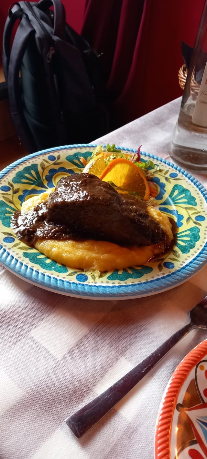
What's the straight distance from the fork handle at x=120, y=388 over to the yellow polenta at x=97, y=249 (cm)? -> 14.9
What is the longest measurement of the fork handle (cm)? -> 13.1
